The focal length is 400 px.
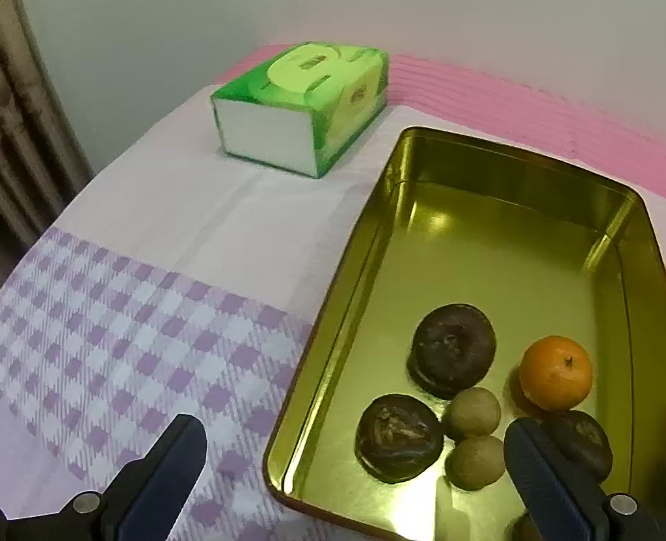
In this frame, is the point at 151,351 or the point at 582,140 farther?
the point at 582,140

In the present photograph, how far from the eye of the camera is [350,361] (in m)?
0.198

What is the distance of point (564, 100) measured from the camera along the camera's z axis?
384 mm

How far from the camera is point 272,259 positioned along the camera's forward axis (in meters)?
0.242

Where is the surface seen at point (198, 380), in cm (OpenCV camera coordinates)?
(-7.0, 5.5, 19.4)

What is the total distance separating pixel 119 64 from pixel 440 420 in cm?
80.6

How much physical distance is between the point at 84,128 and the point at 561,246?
1033 millimetres

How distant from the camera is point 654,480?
0.121 meters

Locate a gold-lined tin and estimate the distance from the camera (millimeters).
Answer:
(489, 199), 270 millimeters

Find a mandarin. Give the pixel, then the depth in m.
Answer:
[555, 373], 0.159 m

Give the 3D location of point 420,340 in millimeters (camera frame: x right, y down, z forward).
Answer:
(41, 33, 183)

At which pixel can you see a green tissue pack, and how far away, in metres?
(300, 105), 0.255 metres

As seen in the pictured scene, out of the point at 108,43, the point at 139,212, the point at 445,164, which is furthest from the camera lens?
the point at 108,43

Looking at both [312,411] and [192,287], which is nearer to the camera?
[312,411]

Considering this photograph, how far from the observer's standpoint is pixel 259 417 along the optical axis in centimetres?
18.1

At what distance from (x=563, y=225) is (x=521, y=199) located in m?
0.037

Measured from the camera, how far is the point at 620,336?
0.644ft

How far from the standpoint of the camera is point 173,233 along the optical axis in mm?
266

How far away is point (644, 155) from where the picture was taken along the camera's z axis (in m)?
0.322

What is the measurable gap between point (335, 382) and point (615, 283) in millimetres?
198
